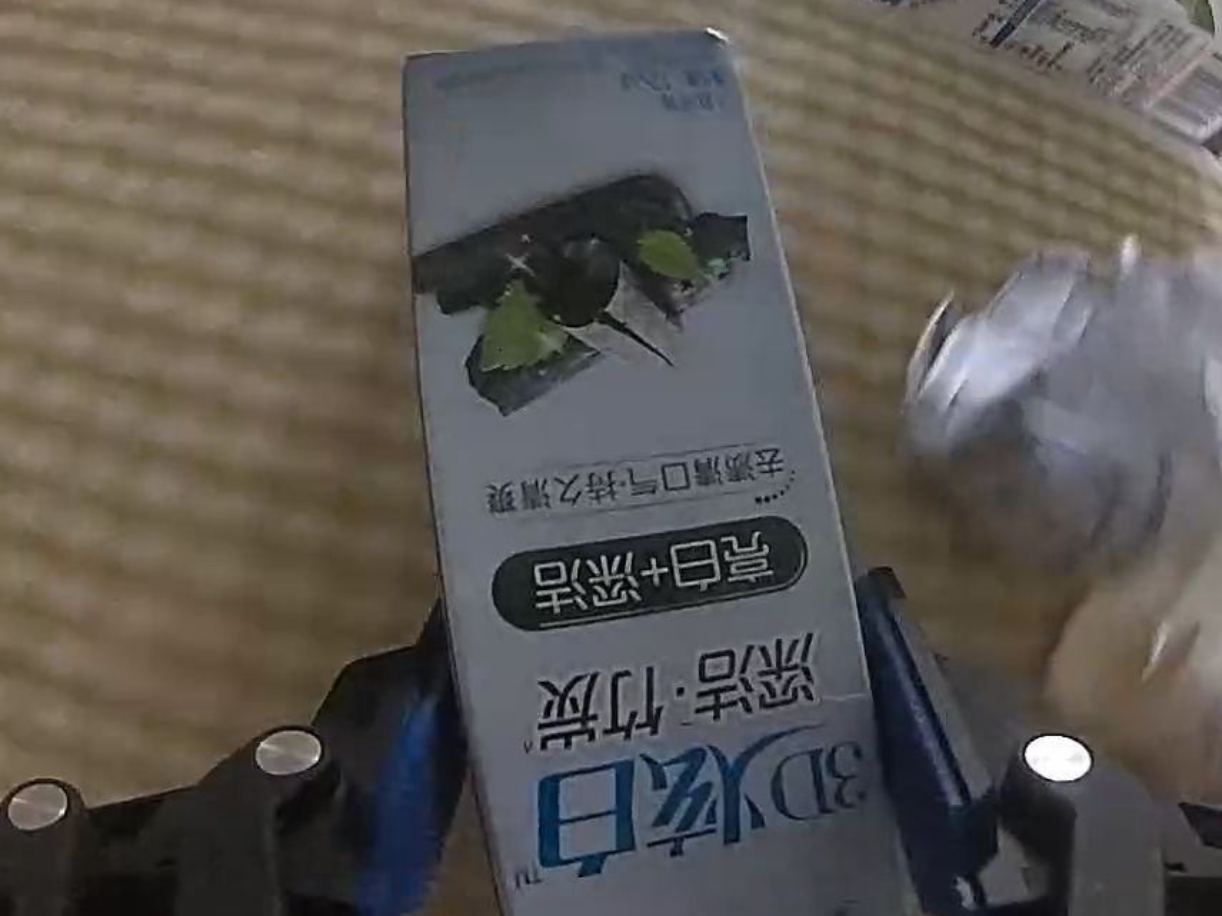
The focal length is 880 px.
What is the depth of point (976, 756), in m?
0.08
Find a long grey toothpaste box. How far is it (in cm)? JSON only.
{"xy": [648, 553], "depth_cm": 9.5}
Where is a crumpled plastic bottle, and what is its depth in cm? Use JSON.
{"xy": [1131, 440], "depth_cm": 11.9}
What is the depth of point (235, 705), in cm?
11.2
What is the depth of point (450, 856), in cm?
11.3
